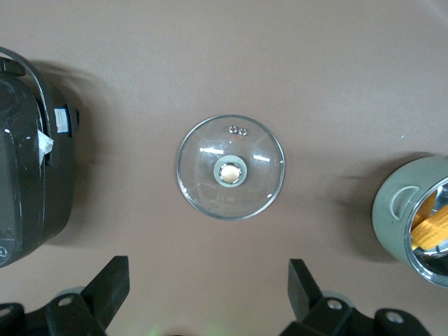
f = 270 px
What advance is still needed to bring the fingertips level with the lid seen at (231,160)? Approximately 15.9 inches.
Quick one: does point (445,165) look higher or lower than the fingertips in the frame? Point (445,165) is higher in the frame.
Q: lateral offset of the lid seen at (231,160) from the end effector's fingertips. From here, 0.8 inches right.
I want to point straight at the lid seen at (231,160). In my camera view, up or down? Direction: up.
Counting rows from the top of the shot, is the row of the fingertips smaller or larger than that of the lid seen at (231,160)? The row number is larger for the fingertips.
